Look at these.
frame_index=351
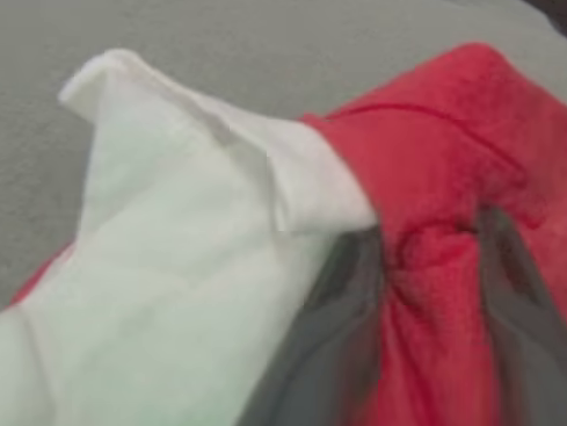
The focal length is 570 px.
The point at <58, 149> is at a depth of 28.5 centimeters.
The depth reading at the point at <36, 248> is 24.4 centimeters.
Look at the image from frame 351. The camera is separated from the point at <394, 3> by 42.0 centimeters.
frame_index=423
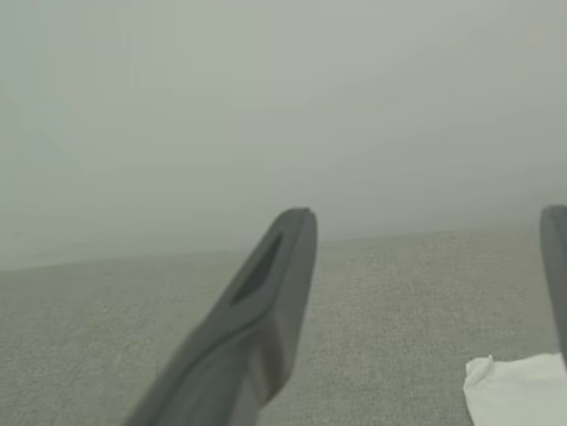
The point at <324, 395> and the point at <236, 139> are 38.2 centimeters apart.
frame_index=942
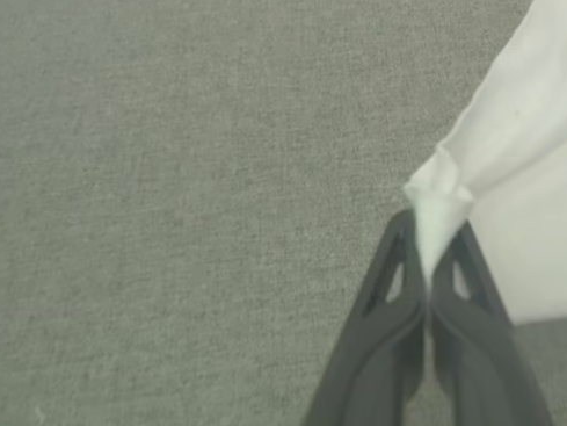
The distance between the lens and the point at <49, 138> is 25.6 centimeters.
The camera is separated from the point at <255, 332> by 18.4 centimeters.
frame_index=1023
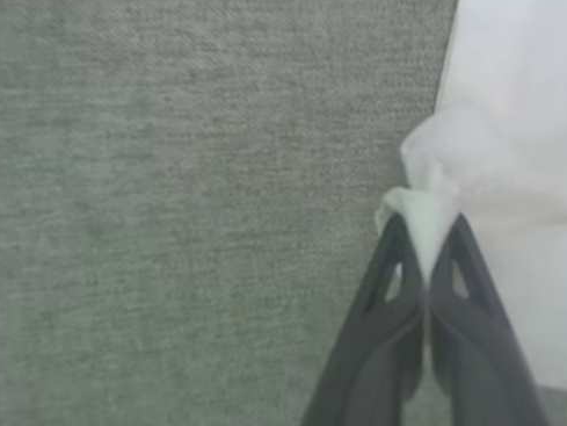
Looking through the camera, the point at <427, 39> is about 11.8 centimeters away.
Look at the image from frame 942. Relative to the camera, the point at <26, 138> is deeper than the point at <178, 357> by 7.3 centimeters.
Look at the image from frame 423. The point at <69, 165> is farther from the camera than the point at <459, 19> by 11.9 centimeters.
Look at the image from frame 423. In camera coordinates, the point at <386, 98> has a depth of 60.2 centimeters.
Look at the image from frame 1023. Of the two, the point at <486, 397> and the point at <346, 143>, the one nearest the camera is the point at <486, 397>.
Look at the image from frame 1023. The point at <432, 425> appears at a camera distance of 12.9 centimeters.
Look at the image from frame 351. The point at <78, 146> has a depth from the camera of 28.7 centimeters.
